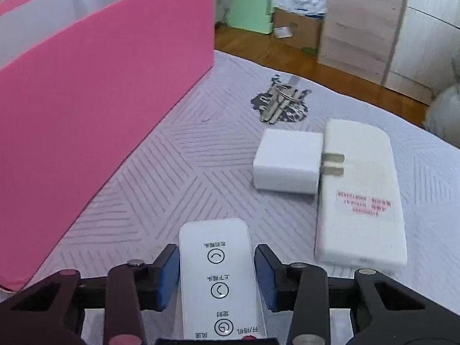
[request] Is the white charger plug at pixel [287, 167] more than 0.02 m in width?
[reply] Yes.
[request] Please report the distance between the lens and the slim white remote at pixel [218, 278]. Measure in m.
[reply] About 0.128 m.
[request] Estimate the distance that separates the grey patterned bedspread at pixel [450, 227] and the white charger plug at pixel [287, 167]. Measure in m.
[reply] About 0.132 m.
[request] Which one is more distant from the lens: the white charger plug at pixel [287, 167] or the pink box at pixel [54, 127]?
[reply] The white charger plug.
